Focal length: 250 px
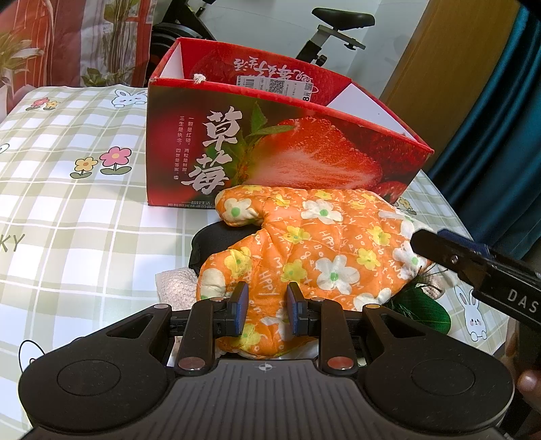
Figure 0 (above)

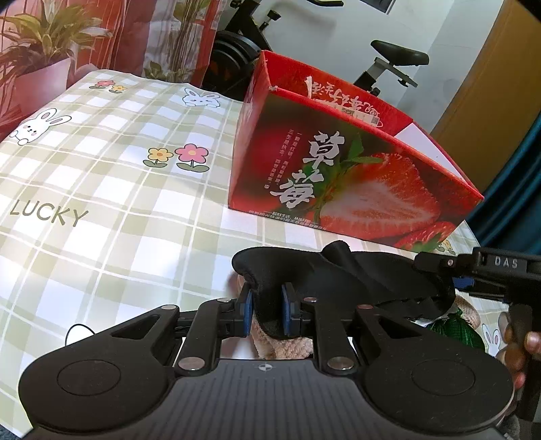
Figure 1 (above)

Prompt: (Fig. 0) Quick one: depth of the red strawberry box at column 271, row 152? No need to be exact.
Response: 214 mm

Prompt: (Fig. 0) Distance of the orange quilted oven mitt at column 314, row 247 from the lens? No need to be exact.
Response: 174 mm

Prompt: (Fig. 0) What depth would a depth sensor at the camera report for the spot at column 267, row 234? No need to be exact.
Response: 182 mm

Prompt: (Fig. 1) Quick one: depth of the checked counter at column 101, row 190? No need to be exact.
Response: 210 mm

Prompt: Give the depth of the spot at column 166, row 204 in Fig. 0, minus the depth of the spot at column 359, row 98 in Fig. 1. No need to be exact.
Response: -134 mm

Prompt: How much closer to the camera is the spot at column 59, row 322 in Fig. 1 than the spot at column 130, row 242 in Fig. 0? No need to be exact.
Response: 77 mm

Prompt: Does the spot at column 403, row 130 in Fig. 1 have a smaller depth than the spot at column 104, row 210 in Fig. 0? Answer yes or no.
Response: no

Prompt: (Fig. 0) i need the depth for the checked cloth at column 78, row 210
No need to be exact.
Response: 201 mm

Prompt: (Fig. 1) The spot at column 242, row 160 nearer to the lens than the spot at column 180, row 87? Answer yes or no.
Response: yes

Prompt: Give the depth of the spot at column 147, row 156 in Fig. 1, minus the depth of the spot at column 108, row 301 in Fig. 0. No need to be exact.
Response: 102 mm

